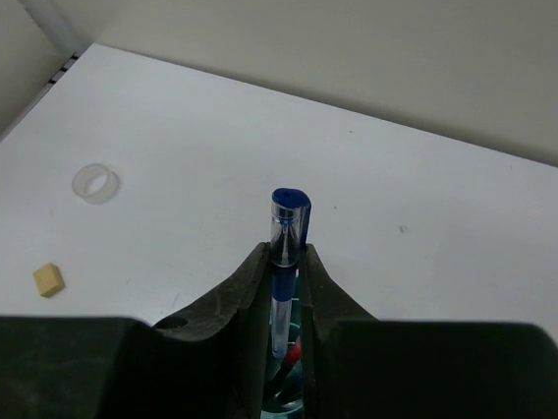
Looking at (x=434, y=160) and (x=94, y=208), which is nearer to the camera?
(x=434, y=160)

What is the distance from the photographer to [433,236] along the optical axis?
0.425 metres

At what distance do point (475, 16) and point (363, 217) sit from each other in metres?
0.231

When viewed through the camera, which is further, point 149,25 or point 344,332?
point 149,25

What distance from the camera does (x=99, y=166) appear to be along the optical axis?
1.740 feet

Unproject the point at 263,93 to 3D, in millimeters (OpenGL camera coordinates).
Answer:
(-21, 167, -557)

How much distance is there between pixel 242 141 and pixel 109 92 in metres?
0.238

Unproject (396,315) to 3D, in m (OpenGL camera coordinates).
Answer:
(0.121, -0.109, -0.392)

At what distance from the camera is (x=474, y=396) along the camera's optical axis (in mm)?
30

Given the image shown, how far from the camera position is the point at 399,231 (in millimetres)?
433

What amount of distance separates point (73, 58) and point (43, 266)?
40.3 cm

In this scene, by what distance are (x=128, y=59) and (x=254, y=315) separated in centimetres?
64.0

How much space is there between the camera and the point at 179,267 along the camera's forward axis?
44.9 cm

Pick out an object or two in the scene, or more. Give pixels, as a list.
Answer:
- clear barrel (288,228)

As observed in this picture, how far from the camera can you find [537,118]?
403mm

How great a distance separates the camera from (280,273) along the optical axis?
146 millimetres

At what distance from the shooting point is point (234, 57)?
21.24 inches
